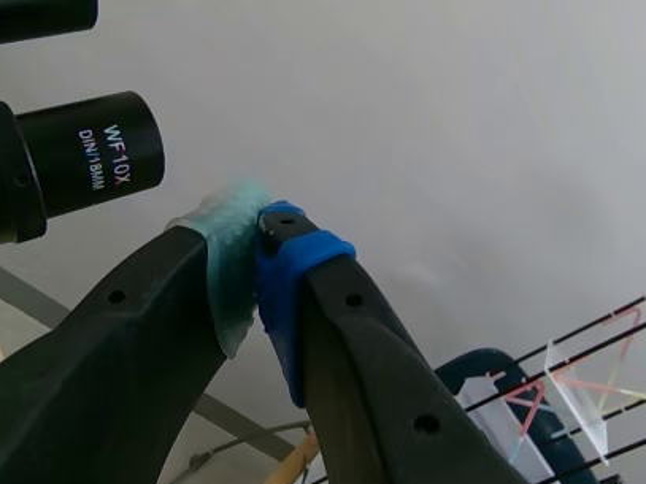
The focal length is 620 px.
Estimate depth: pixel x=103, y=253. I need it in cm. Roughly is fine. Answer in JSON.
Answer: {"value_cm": 133}
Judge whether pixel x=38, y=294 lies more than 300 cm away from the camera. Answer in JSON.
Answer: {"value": false}
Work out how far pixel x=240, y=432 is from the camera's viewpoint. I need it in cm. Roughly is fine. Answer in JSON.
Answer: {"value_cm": 167}
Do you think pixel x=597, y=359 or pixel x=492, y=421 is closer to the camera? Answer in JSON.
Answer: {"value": "pixel x=492, y=421"}
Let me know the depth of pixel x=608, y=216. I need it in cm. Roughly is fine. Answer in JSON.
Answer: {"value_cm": 112}
